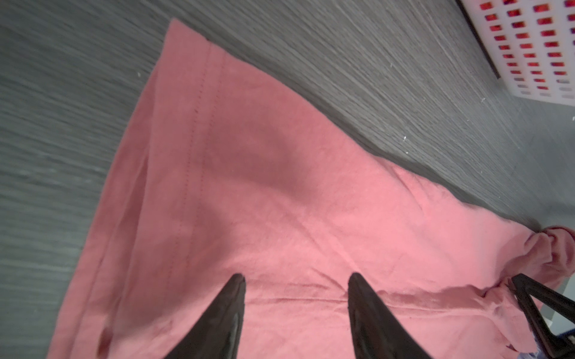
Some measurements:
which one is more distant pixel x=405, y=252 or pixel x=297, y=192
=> pixel x=405, y=252
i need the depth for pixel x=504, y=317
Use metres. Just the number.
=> 0.279
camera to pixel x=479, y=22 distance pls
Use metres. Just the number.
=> 0.160
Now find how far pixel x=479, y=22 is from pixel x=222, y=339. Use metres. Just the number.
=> 0.256
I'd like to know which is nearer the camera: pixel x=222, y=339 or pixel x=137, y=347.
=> pixel x=222, y=339
